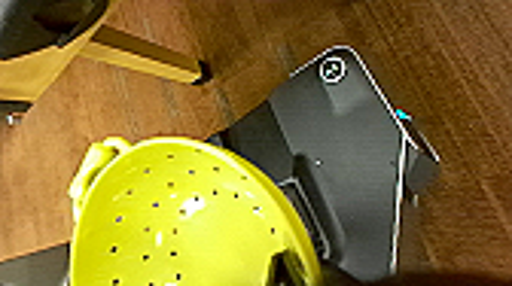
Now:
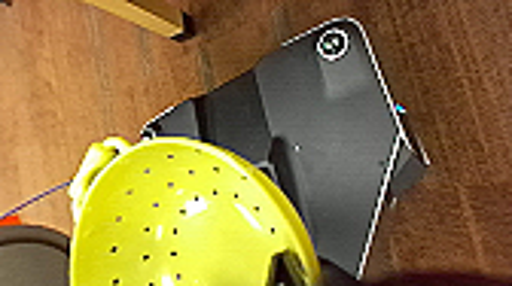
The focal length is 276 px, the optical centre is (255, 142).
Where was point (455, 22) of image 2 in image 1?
[442, 32]
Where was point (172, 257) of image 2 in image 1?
moved
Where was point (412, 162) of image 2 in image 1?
[422, 160]
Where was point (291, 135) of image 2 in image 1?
[309, 152]
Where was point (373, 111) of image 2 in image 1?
[378, 120]
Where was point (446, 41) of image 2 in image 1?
[437, 49]
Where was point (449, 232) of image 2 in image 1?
[481, 225]
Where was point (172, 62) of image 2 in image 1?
[193, 104]
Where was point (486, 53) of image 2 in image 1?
[476, 53]
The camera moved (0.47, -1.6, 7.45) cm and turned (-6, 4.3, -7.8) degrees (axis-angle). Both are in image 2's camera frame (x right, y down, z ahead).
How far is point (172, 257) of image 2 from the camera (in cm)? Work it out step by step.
Match in image 1: it moved, so can't triangulate
Depth ≈ 16.8 cm
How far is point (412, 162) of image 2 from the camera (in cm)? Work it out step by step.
Match in image 1: (422, 160)
Lens distortion: small
Without the rotation = (422, 160) rotated by (6, -4.3, 7.8) degrees = (392, 151)
Disparity in x = 392 - 412 = -20 px
Pixels from centre = 392 - 255 = 137 px
Depth = (focal length * move right - pixels from centre * move ahead) / disparity = (276 * 0.47 - 137 * 7.45) / (-20) = (129.72 - 1020.65) / (-20) = -890.93 / (-20) = 44.5 cm
